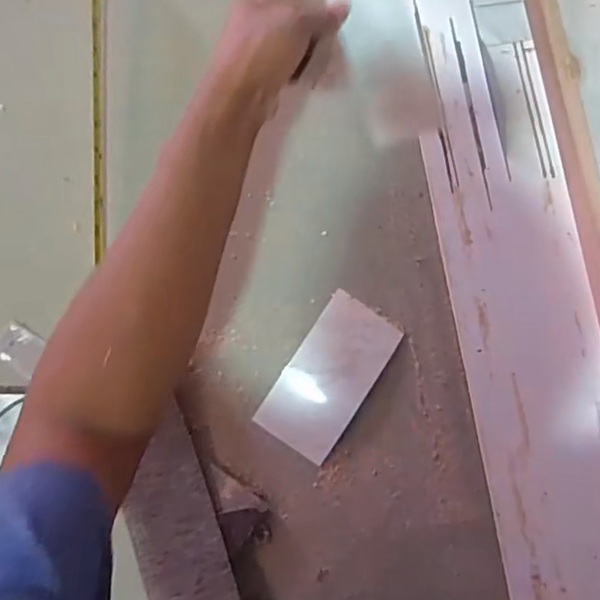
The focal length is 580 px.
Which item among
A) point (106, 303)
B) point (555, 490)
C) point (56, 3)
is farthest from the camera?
point (56, 3)

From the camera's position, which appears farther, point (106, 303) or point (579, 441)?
point (579, 441)

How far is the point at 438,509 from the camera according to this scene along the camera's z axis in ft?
1.92

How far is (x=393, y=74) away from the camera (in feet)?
1.41

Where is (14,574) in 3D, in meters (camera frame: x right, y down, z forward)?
(-0.117, 0.112, 0.275)

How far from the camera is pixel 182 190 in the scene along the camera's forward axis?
1.241 feet

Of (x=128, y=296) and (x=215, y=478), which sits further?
(x=215, y=478)

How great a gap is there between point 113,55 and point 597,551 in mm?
689

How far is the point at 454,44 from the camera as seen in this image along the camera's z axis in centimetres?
57.8

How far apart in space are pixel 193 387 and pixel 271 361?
3.17 inches

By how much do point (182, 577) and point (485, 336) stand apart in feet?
1.18

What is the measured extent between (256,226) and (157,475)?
0.838 feet

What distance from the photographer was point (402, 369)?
0.59 metres

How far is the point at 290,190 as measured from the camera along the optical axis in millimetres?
588

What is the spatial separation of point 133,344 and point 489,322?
0.35 metres

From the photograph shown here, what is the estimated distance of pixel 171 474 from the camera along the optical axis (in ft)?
1.95

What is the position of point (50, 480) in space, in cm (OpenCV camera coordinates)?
(-11.9, 8.4, 31.1)

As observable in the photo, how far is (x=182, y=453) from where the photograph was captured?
0.60m

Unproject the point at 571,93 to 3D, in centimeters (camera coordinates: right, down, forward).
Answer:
(27.2, -20.7, 53.4)

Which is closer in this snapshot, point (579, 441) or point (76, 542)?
point (76, 542)

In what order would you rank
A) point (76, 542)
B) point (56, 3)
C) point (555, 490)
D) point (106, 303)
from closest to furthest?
point (76, 542) → point (106, 303) → point (555, 490) → point (56, 3)

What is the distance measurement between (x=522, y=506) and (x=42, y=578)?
442 millimetres

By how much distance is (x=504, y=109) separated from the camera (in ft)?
1.88
